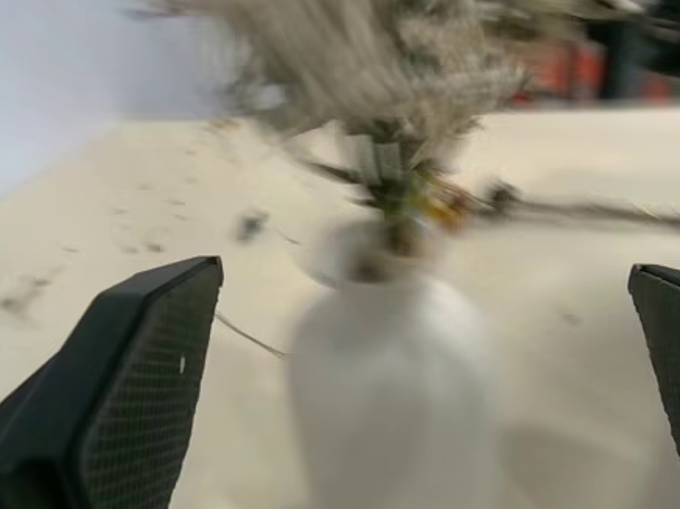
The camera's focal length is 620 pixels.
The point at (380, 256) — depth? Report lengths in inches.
7.0 inches

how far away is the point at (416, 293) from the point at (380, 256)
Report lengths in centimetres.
1.7 centimetres

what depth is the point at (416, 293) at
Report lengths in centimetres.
18.4 centimetres

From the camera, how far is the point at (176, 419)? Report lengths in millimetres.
82 millimetres

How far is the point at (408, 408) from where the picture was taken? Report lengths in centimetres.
18.6 centimetres

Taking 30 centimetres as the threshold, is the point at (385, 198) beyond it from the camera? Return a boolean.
false

